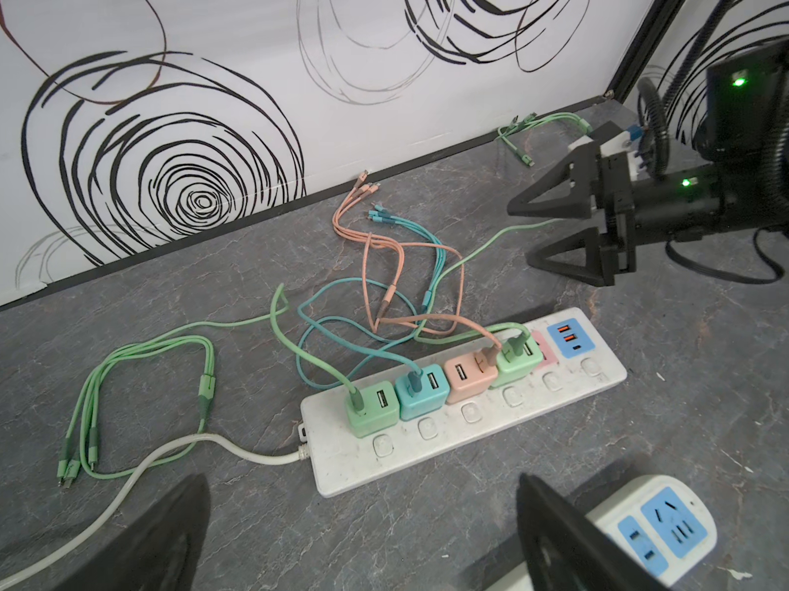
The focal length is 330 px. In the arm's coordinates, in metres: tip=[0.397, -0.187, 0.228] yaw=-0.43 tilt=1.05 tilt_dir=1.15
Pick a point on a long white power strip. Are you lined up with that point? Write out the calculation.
Long white power strip: pixel (351, 460)
Where the gripper would land if it went straight down: (364, 521)
Offset right in the picture: about -0.011 m
Offset up in the picture: about 0.040 m
Picture right, in the arm's axes = (cos(yaw), sin(yaw)) = (cos(-0.43), sin(-0.43)) = (0.909, -0.417)
Picture up, in the arm's axes = (-sin(yaw), cos(yaw)) = (0.417, 0.909)
Move = offset right * picture right + offset up * picture up = -0.011 * (0.909, -0.417) + 0.040 * (0.417, 0.909) = (0.007, 0.041) m
Goal = tip + move = (0.397, -0.187) + (0.007, 0.041) = (0.404, -0.146) m
Distance to move = sqrt(0.007^2 + 0.041^2) = 0.042 m
Lined up (within 0.02 m)? 0.042 >= 0.02, so no
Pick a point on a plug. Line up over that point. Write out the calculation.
Plug: pixel (423, 390)
Where the gripper would land if it went straight down: (364, 521)
Offset right in the picture: about 0.047 m
Offset up in the picture: about 0.079 m
Picture right, in the arm's axes = (cos(yaw), sin(yaw)) = (cos(-0.43), sin(-0.43)) = (0.909, -0.417)
Picture up, in the arm's axes = (-sin(yaw), cos(yaw)) = (0.417, 0.909)
Move = offset right * picture right + offset up * picture up = 0.047 * (0.909, -0.417) + 0.079 * (0.417, 0.909) = (0.076, 0.052) m
Goal = tip + move = (0.397, -0.187) + (0.076, 0.052) = (0.473, -0.135) m
Distance to move = sqrt(0.076^2 + 0.052^2) = 0.092 m
Lined up before moving (within 0.02 m)? 0.092 >= 0.02, so no
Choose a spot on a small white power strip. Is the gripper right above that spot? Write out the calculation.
Small white power strip: pixel (657, 520)
Where the gripper would land if it went straight down: (364, 521)
Offset right in the picture: about 0.224 m
Offset up in the picture: about -0.003 m
Picture right, in the arm's axes = (cos(yaw), sin(yaw)) = (cos(-0.43), sin(-0.43)) = (0.909, -0.417)
Picture up, in the arm's axes = (-sin(yaw), cos(yaw)) = (0.417, 0.909)
Move = offset right * picture right + offset up * picture up = 0.224 * (0.909, -0.417) + (-0.003) * (0.417, 0.909) = (0.202, -0.096) m
Goal = tip + move = (0.397, -0.187) + (0.202, -0.096) = (0.599, -0.283) m
Distance to move = sqrt(0.202^2 + (-0.096)^2) = 0.224 m
Lined up (within 0.02 m)? 0.224 >= 0.02, so no
